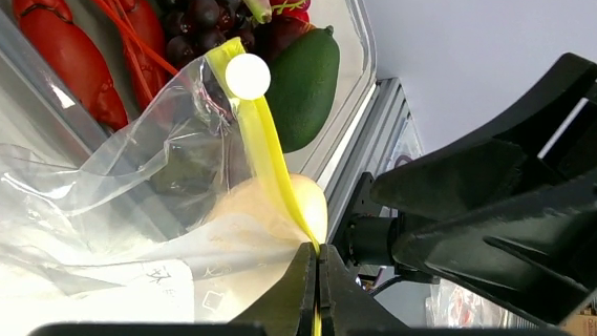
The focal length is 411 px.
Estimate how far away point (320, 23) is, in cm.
39.6
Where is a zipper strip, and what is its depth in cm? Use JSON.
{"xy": [266, 145], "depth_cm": 13.6}
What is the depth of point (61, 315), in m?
0.230
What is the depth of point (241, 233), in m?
0.154
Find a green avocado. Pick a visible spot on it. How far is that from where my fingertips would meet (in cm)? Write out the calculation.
Where the fingertips would meet: at (320, 253), depth ≈ 14.9 cm
Green avocado: at (308, 81), depth ≈ 29.4 cm
Forward = object depth - fingertip depth = 29.4 - 14.9 = 14.5 cm
Right of the fingertips ≈ -1.0 cm
Down from the fingertips ≈ -10.4 cm
Straight-line distance = √(forward² + right² + down²) = √(14.5² + (-1.0)² + (-10.4)²) = 17.9 cm
